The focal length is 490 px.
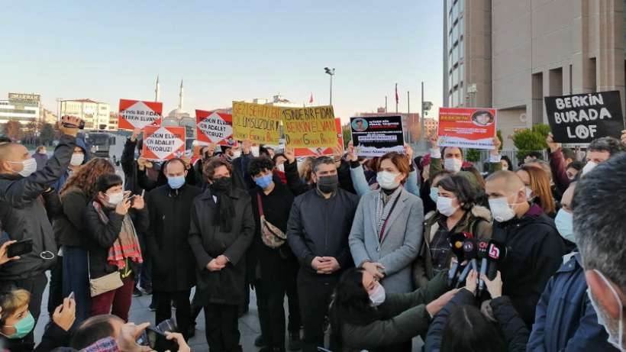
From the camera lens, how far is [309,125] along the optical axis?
7289mm

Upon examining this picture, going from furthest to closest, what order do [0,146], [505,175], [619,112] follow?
1. [619,112]
2. [0,146]
3. [505,175]

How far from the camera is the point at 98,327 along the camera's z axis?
2.79 m

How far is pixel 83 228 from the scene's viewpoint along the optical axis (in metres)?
4.93

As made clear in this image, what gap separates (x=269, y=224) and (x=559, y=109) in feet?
16.5

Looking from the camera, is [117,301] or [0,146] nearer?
[0,146]

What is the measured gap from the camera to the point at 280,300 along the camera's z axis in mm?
5402

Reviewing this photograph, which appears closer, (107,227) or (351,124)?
(107,227)

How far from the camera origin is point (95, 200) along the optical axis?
497 centimetres

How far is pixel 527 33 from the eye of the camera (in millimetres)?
44875

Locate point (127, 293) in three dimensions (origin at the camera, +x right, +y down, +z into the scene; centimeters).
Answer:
(-197, 125, 519)

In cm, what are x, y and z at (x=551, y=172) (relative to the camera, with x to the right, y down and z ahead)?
(320, -4, 655)

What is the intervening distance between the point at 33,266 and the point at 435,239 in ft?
11.5

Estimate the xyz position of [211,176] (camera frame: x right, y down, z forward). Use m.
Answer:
(-1.12, 0.01, 5.42)

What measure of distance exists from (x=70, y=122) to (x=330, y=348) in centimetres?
326

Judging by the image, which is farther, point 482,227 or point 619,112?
point 619,112

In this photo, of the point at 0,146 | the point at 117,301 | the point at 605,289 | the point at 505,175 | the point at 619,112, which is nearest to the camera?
the point at 605,289

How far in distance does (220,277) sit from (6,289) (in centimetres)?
194

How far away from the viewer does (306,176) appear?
7.05 m

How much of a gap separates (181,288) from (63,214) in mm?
1461

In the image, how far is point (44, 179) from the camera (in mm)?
4199

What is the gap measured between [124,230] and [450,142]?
16.9 ft

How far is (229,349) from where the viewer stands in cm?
507
